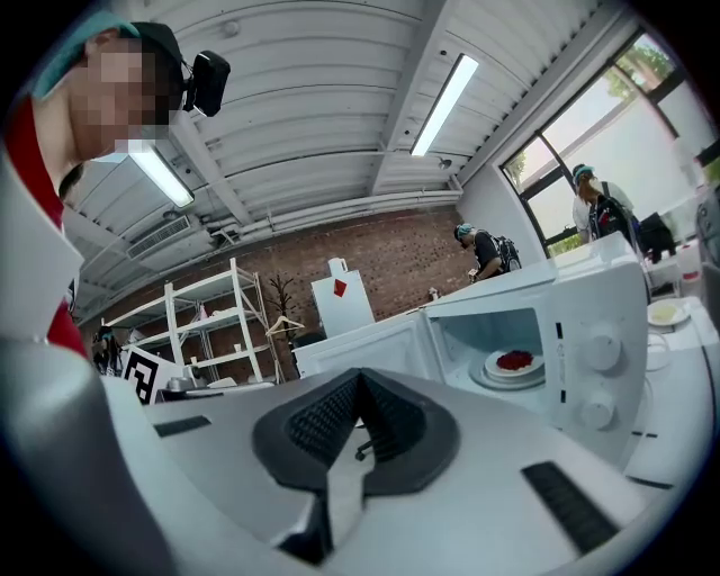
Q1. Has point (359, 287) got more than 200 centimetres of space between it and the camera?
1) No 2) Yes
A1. 1)

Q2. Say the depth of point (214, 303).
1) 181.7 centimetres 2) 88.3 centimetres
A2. 1)

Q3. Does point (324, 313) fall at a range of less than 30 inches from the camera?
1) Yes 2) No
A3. 2)

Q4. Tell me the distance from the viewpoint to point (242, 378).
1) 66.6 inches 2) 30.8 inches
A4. 1)

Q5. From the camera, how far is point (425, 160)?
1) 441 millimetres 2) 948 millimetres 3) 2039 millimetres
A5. 3)

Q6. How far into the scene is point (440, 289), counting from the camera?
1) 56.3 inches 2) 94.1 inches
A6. 2)

